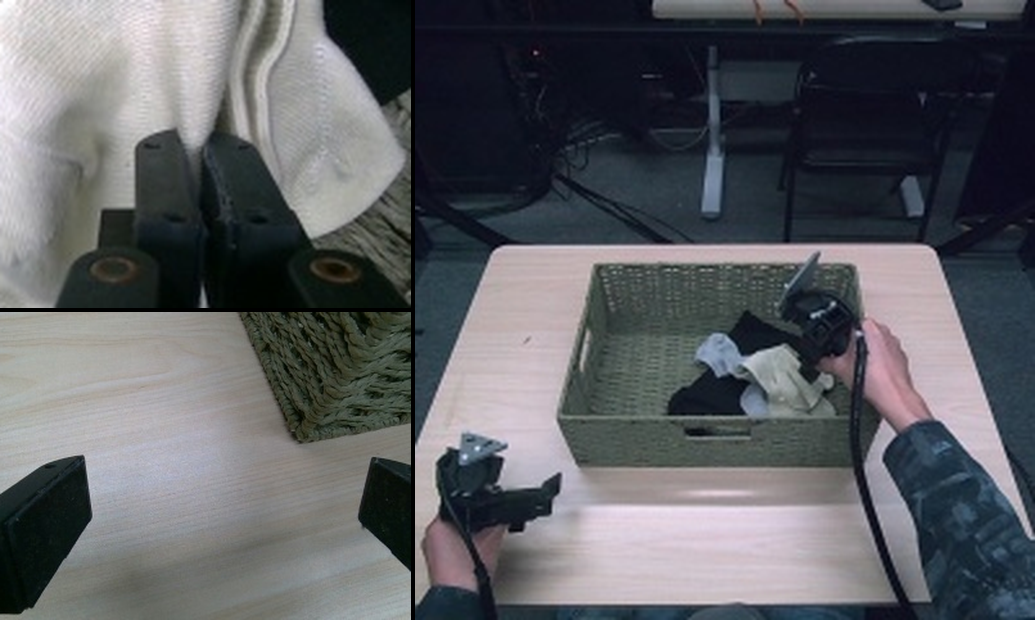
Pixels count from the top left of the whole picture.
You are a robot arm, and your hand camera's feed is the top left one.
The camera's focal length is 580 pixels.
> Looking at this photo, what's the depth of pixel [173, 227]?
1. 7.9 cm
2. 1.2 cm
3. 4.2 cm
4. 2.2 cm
1.
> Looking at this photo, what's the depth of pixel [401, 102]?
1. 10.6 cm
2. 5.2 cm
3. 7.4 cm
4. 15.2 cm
4.
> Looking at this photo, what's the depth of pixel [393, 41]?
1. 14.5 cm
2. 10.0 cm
1.
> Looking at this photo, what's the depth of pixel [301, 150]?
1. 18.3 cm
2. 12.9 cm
2.
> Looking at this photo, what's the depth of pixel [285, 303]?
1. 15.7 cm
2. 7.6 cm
2.
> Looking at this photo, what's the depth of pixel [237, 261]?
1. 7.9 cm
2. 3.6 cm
1.
